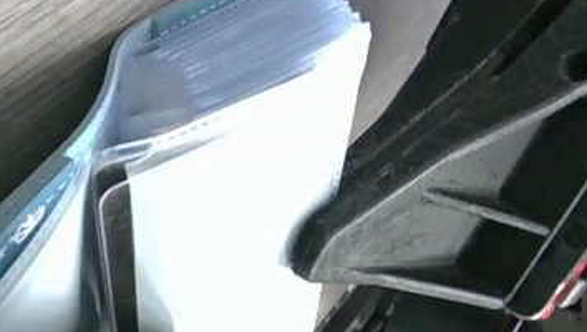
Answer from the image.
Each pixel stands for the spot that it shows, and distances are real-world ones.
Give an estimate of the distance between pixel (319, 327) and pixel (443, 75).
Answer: It comes to 22.1 cm.
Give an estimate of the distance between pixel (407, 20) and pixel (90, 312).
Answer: It comes to 18.4 cm.
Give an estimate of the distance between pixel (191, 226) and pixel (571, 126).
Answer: It comes to 11.0 cm.
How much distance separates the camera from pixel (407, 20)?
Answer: Around 27.7 cm.
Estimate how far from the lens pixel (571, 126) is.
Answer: 20.0 cm, roughly.
